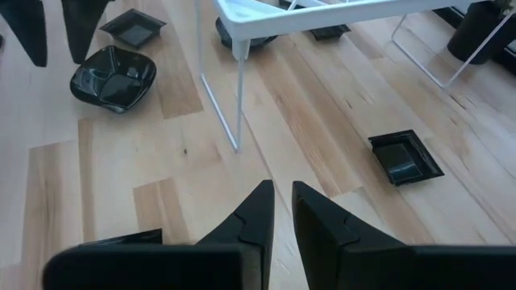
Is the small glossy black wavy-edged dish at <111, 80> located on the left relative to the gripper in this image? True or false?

True.

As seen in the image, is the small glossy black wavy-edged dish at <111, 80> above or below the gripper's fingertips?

Above.

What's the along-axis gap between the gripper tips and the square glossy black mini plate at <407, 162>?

About 17.0cm.

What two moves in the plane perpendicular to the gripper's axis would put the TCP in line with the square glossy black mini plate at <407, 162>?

15.5cm to the right, then 6.3cm down.

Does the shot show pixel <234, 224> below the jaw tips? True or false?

True.

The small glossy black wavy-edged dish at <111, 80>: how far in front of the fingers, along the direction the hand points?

About 21.2cm.

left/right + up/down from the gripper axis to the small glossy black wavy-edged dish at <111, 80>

18.2cm to the left, then 2.1cm up.

